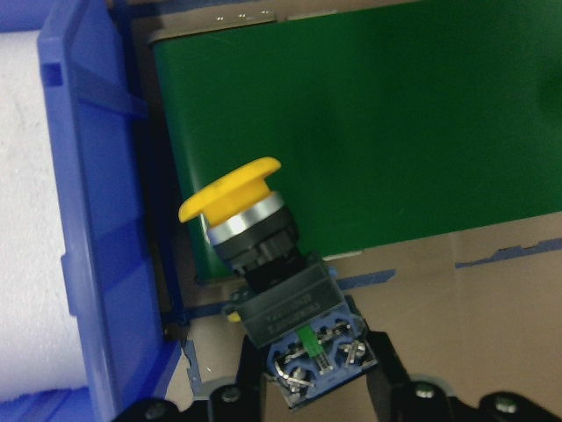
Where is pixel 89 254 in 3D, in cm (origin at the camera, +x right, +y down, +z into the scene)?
(-9.4, 2.0, 19.3)

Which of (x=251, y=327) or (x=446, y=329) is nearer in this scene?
(x=251, y=327)

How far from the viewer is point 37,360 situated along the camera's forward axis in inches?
12.27

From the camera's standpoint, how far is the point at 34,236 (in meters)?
0.297

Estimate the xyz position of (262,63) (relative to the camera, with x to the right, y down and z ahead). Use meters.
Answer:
(-0.016, -0.092, 0.255)

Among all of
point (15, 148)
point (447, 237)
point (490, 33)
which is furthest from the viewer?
point (447, 237)

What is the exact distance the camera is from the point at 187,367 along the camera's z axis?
1.155 feet

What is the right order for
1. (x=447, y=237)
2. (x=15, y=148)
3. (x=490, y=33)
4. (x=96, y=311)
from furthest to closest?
(x=447, y=237) > (x=15, y=148) > (x=490, y=33) > (x=96, y=311)

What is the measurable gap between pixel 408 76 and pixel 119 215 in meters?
0.201

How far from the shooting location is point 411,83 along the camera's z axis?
262 millimetres

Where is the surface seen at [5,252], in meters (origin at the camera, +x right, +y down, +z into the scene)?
(-0.206, 0.030, 0.298)

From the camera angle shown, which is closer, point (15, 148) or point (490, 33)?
point (490, 33)

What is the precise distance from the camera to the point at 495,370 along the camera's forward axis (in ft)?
1.246

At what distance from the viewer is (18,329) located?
307 millimetres

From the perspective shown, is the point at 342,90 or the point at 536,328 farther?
the point at 536,328

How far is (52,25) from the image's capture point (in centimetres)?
19.3

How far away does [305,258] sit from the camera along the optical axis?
0.148 meters

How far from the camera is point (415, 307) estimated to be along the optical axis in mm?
361

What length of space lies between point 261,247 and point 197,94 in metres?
0.152

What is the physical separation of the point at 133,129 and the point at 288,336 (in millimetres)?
222

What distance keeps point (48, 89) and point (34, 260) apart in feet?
0.545

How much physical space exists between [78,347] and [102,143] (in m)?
0.172

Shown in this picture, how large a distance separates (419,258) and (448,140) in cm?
12.1
